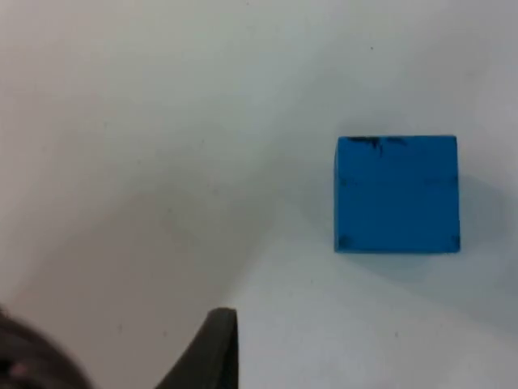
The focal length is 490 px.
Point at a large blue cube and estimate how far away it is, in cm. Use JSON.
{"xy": [396, 194], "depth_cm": 20.8}
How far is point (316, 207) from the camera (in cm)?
26.1
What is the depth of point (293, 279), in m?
0.257
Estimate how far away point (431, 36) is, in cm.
26.6
